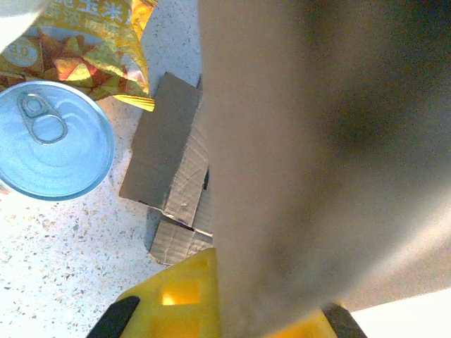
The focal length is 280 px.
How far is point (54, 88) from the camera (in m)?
0.169
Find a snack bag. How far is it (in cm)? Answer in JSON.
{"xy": [82, 45], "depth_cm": 21.7}
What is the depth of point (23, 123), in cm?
15.7
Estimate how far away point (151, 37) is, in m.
0.313
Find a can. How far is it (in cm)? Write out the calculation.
Position in the image: (57, 137)
Endpoints: (57, 82), (57, 201)
Size in pixels = 201 - 82 = 119 px
Real size ≈ 7.4 cm
Distance from the camera = focal length × real size / size in pixels = 280 × 7.4 / 119 = 17.4 cm
